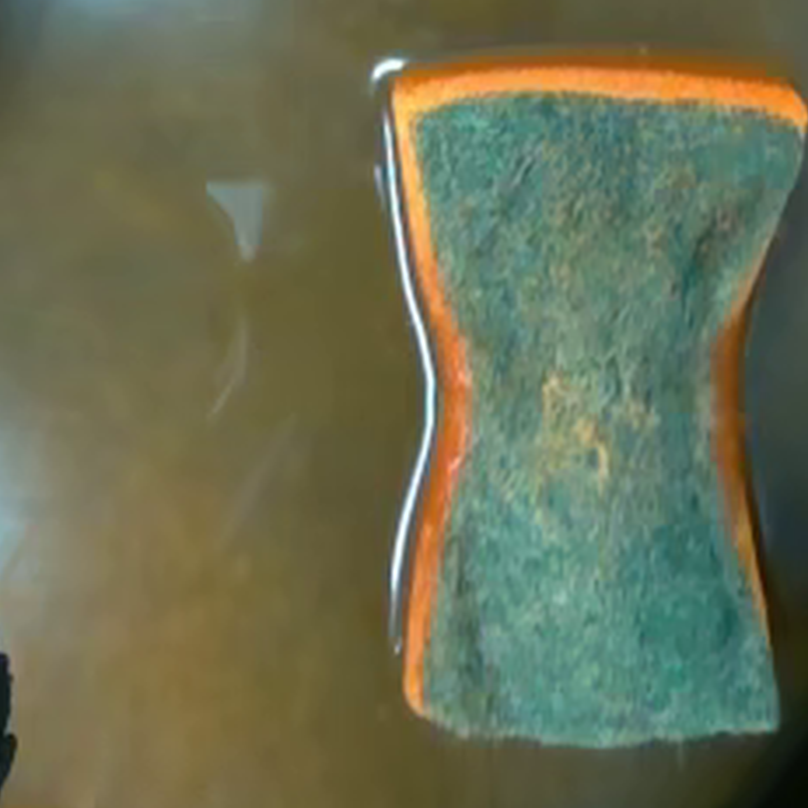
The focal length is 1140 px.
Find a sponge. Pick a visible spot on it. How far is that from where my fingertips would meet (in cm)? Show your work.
Where the fingertips would meet: pixel (534, 662), depth ≈ 9.5 cm
Sponge: pixel (592, 173), depth ≈ 14.1 cm
Ahead = object depth - fingertip depth = 14.1 - 9.5 = 4.6 cm
Right of the fingertips ≈ 0.7 cm
Down from the fingertips ≈ -4.5 cm
Straight-line distance = sqrt(ahead^2 + right^2 + down^2) = sqrt(4.6^2 + 0.7^2 + (-4.5)^2) = 6.5 cm
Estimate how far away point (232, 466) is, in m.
0.17
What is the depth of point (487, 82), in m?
0.14
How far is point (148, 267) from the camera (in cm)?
16.9
